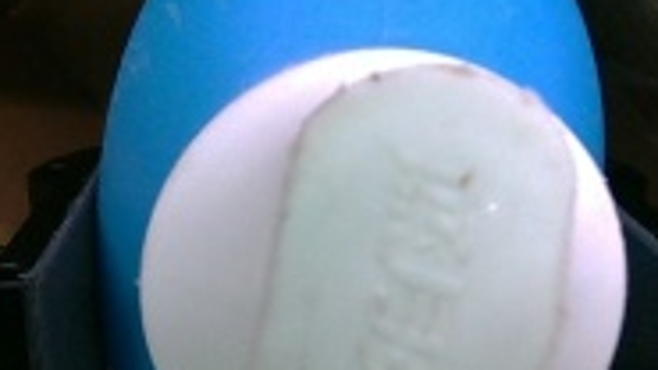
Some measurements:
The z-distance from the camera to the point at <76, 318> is 3 inches.
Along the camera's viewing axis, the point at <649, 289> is 3 inches out.
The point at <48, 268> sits 3 inches from the camera.
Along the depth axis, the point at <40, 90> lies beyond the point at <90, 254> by 5 inches.
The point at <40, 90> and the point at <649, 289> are 7 inches apart.
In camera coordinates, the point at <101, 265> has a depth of 4 inches.
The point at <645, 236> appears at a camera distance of 3 inches.
